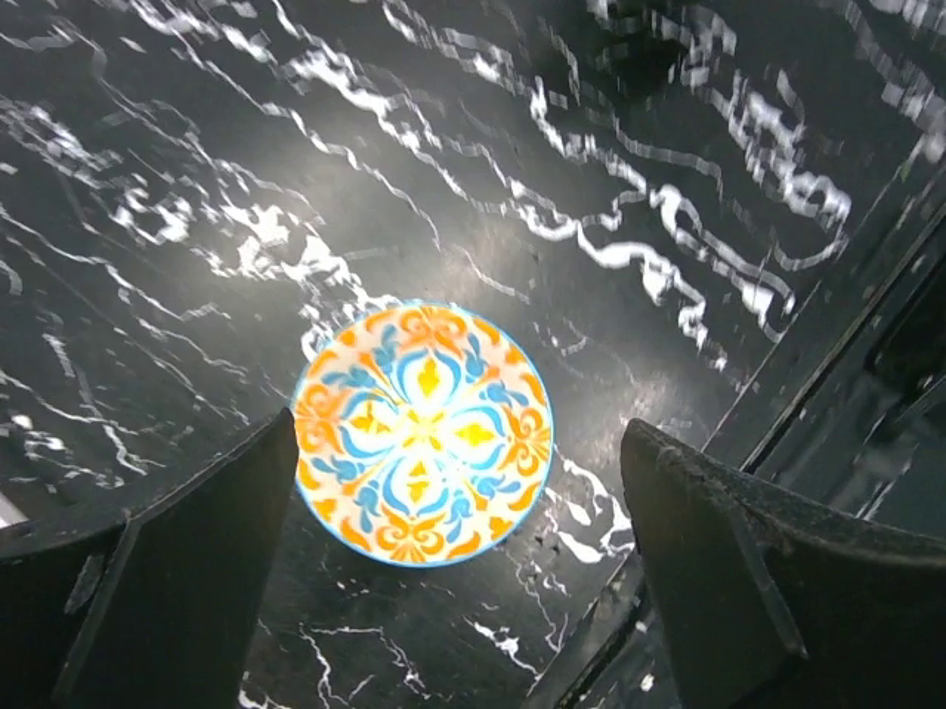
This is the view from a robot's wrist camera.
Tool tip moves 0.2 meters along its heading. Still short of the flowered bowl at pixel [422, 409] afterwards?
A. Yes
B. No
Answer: B.
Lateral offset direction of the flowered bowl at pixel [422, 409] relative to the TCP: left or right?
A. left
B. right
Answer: A.
